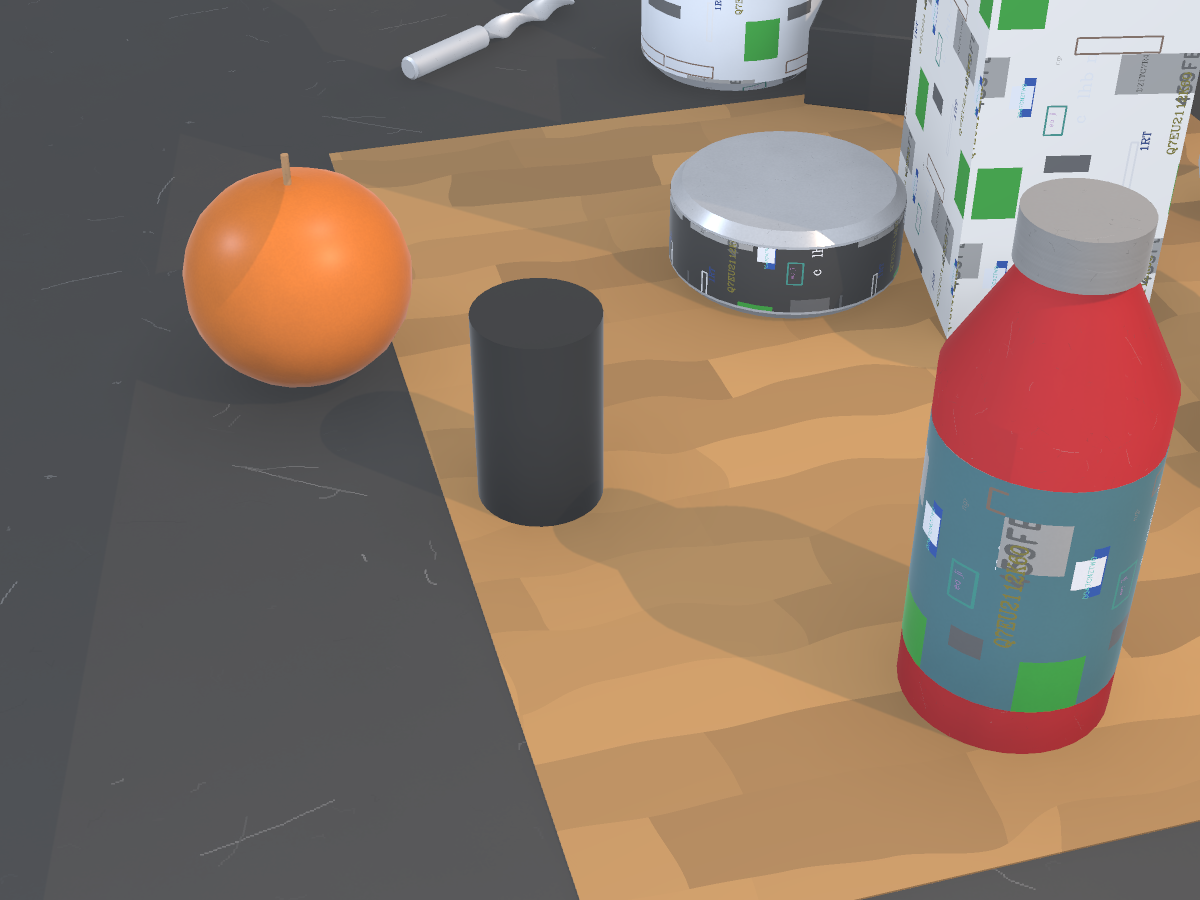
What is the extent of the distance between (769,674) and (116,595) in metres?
0.187

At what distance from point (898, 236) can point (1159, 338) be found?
0.228 metres

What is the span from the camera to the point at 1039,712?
1.442 ft

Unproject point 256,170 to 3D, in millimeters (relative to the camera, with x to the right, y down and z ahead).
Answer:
(-140, -114, 710)

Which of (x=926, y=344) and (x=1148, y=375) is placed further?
(x=926, y=344)

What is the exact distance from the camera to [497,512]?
0.526 meters

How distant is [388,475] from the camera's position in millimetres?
545

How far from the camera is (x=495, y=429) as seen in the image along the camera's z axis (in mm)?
507

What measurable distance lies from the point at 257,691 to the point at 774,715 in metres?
0.138

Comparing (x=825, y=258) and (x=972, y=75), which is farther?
(x=825, y=258)

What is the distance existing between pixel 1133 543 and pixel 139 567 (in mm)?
278

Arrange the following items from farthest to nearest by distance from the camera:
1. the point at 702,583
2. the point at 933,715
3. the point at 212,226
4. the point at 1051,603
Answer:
the point at 212,226
the point at 702,583
the point at 933,715
the point at 1051,603

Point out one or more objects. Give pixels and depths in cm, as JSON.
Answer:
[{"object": "cylinder", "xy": [538, 400], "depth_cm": 49.6}, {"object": "bottle", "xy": [1040, 479], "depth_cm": 39.7}]

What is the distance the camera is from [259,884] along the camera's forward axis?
1.363 ft

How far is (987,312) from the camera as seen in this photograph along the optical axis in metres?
0.402

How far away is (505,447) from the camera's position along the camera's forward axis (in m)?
0.509

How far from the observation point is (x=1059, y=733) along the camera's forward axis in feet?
1.463

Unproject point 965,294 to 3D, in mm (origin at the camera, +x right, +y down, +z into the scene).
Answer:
(125, -53, 595)
